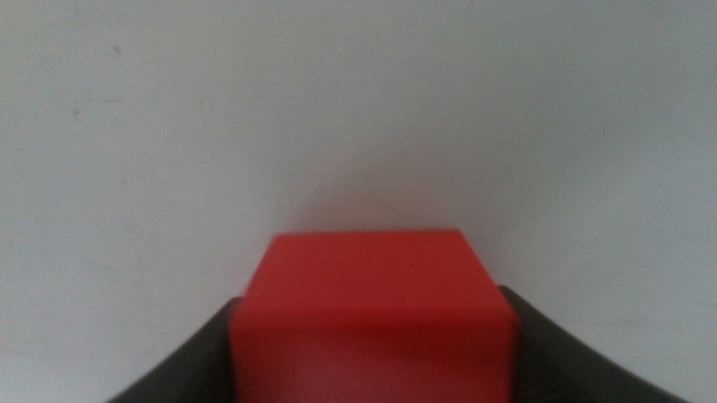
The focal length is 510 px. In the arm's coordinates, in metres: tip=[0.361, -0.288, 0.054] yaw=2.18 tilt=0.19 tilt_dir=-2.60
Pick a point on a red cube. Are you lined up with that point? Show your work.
Red cube: at (373, 314)
Spot straight below the gripper: (379, 325)
Gap right in the image ≈ -0.002 m
Gap up in the image ≈ 0.010 m
Image right, in the arm's axes = (cos(yaw), sin(yaw)) = (cos(2.18), sin(2.18)) = (-0.572, 0.820)
Image up, in the arm's axes = (-sin(yaw), cos(yaw)) = (-0.820, -0.572)
Move = gap right · image right + gap up · image up = -0.002 · (-0.572, 0.820) + 0.010 · (-0.820, -0.572) = (-0.007, -0.007) m
Goal = tip + move = (0.361, -0.288) + (-0.007, -0.007) = (0.354, -0.295) m
Distance to move = √((-0.007)² + (-0.007)²) = 0.010 m
Lined up (within 0.02 m)? 0.010 < 0.02, so yes
